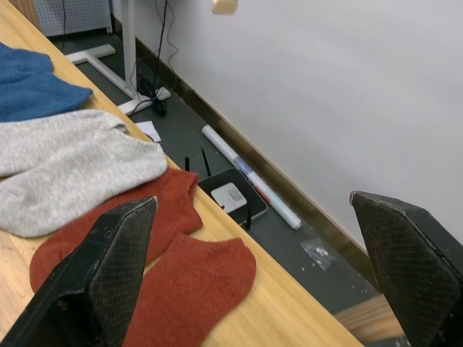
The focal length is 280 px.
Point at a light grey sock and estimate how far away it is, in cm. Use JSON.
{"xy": [45, 196], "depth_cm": 29.0}
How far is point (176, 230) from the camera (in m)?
0.301
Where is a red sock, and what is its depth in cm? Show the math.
Pixel: (201, 278)
Opposite edges: (152, 269), (218, 322)
Size in the image = sqrt((218 - 152)**2 + (322 - 269)**2) = 85 px
True size ~ 7.8 cm
Distance from the camera = focal length * true size / size in the image = 280 * 7.8 / 85 = 25.7 cm
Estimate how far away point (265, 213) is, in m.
1.098
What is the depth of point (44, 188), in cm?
29.5
